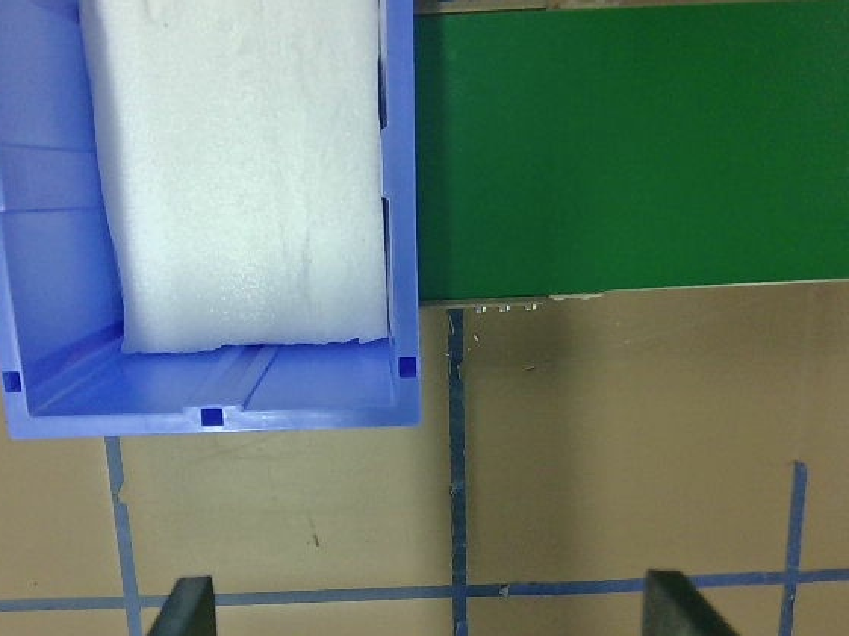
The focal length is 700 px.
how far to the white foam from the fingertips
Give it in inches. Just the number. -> 13.1
